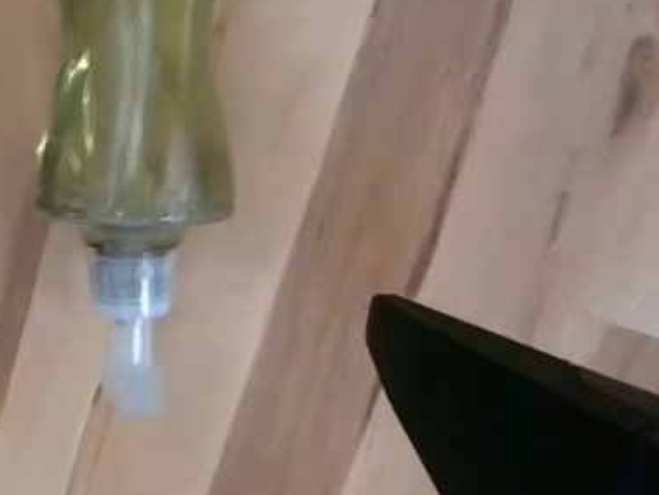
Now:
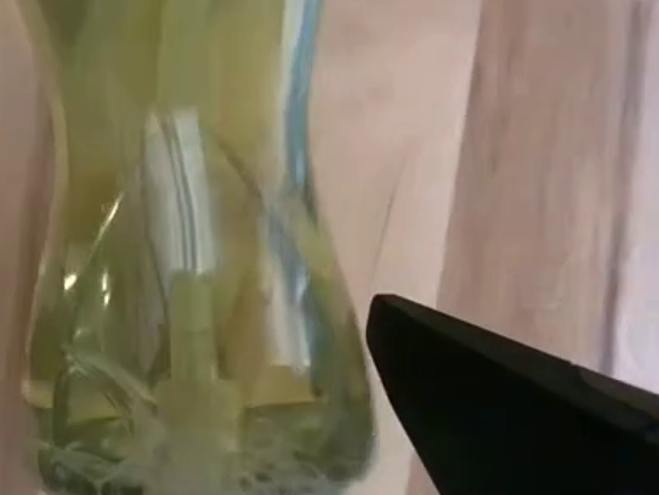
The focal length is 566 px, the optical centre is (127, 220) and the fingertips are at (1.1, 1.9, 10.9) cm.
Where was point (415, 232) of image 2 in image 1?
[309, 123]
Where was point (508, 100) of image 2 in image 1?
[397, 28]
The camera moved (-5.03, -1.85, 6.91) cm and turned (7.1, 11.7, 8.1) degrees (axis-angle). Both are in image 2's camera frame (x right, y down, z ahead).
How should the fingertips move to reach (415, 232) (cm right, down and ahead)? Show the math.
Match in image 1: (309, 123)
Lens distortion: small
Corrected for the turn = (309, 123) rotated by (-7.1, -11.7, -8.1) degrees = (177, 181)
Parallax in x = 177 - 415 = -238 px
Pixels from centre = 177 - 127 = 50 px
Depth = (focal length · move right - pixels from centre · move ahead) / parallax = (566 · (-5.03) - 50 · 6.91) / (-238) = (-2846.98 - 345.5) / (-238) = -3192.48 / (-238) = 13.4 cm
Right of the camera = (x - centre x) · depth / focal length = (415 - 127) · 13.4 / 566 = 6.8 cm
Down from the camera = (y - centre y) · depth / focal length = (232 - 220) · 13.4 / 566 = 0.3 cm
From the fingertips = (right, down, depth) - fingertips = (6.8, 0.3, 13.4) - (1.1, 1.9, 10.9) = (5.7, -1.6, 2.5) cm
Would the fingertips close on that exact spot? no
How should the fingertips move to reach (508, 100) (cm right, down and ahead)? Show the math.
Match in image 1: (397, 28)
Lens distortion: small
Corrected for the turn = (397, 28) rotated by (-7.1, -11.7, -8.1) degrees = (238, 89)
Parallax in x = 238 - 508 = -270 px
Pixels from centre = 238 - 127 = 111 px
Depth = (focal length · move right - pixels from centre · move ahead) / parallax = (566 · (-5.03) - 111 · 6.91) / (-270) = (-2846.98 - 767.01) / (-270) = -3613.99 / (-270) = 13.4 cm
Right of the camera = (x - centre x) · depth / focal length = (508 - 127) · 13.4 / 566 = 9.0 cm
Down from the camera = (y - centre y) · depth / focal length = (100 - 220) · 13.4 / 566 = -2.8 cm
From the fingertips = (right, down, depth) - fingertips = (9.0, -2.8, 13.4) - (1.1, 1.9, 10.9) = (7.9, -4.7, 2.5) cm
Would the fingertips close on that exact spot? no
